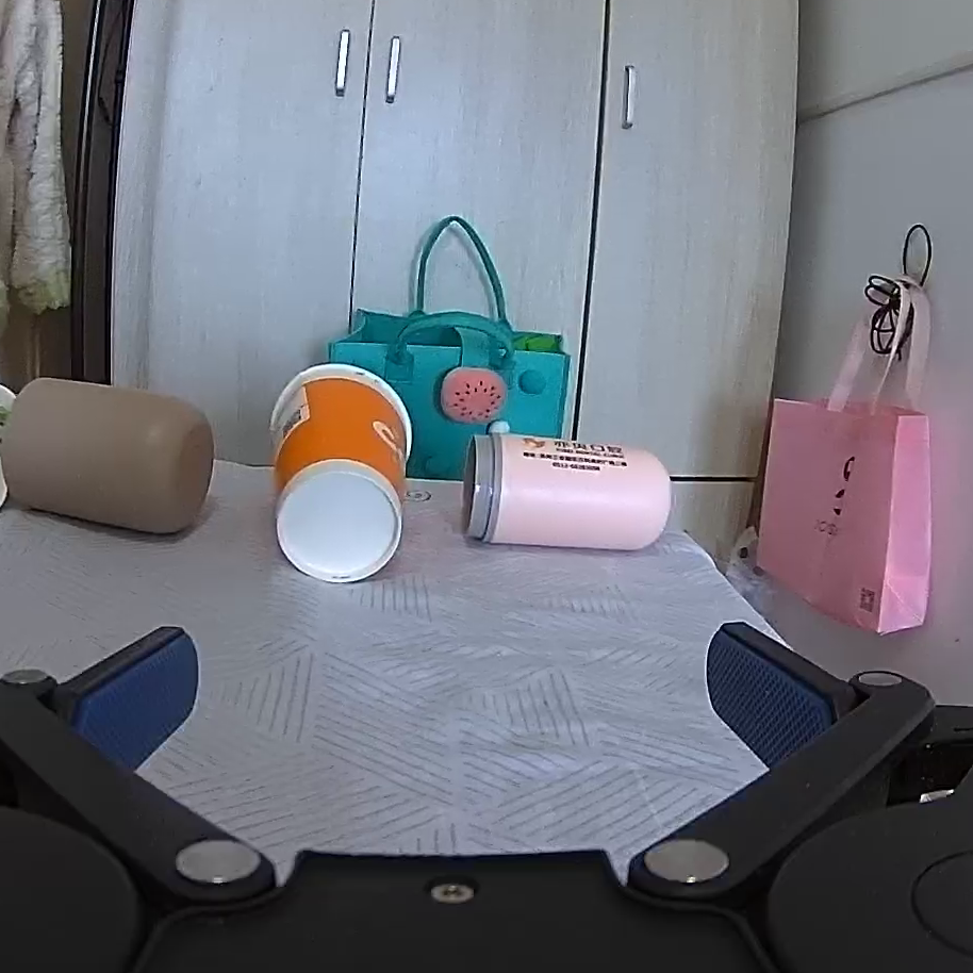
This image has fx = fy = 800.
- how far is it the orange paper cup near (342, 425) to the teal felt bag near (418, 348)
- roughly 544 mm
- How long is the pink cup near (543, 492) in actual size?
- roughly 115 mm
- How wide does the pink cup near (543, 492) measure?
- roughly 57 mm
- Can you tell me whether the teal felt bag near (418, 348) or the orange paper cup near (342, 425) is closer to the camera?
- the orange paper cup
